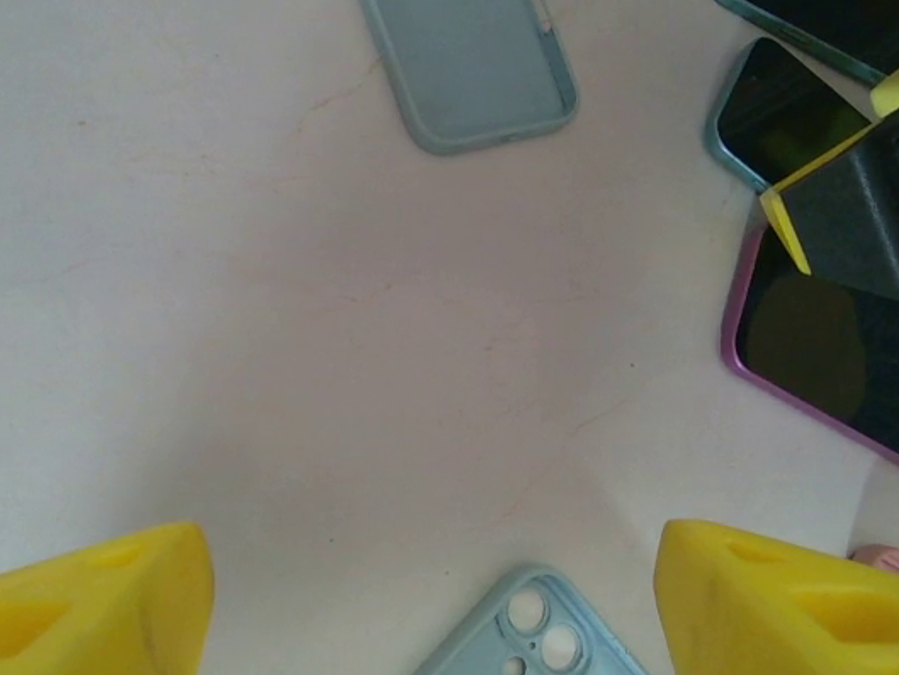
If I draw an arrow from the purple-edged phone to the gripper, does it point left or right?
left
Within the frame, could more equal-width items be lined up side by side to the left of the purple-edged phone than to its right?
yes
